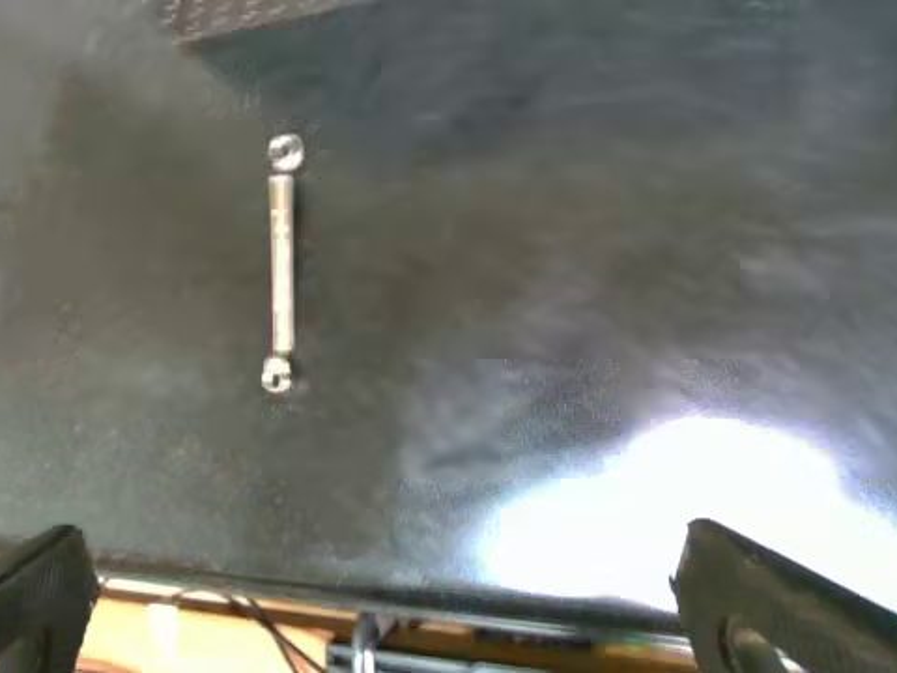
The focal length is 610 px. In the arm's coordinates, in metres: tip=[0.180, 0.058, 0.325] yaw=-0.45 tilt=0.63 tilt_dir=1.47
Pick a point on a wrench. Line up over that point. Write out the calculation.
Wrench: at (281, 262)
Spot straight below the gripper: (515, 450)
Gap right in the picture ~ -0.173 m
Gap up in the picture ~ 0.134 m
Picture right, in the arm's axes = (cos(yaw), sin(yaw)) = (cos(-0.45), sin(-0.45)) = (0.900, -0.435)
Picture up, in the arm's axes = (-sin(yaw), cos(yaw)) = (0.435, 0.900)
Move = gap right * picture right + gap up * picture up = -0.173 * (0.900, -0.435) + 0.134 * (0.435, 0.900) = (-0.097, 0.196) m
Target = tip + move = (0.180, 0.058) + (-0.097, 0.196) = (0.083, 0.254) m
Distance to move = sqrt((-0.097)**2 + 0.196**2) = 0.219 m
Lined up to begin with (within 0.02 m)? 0.219 >= 0.02, so no
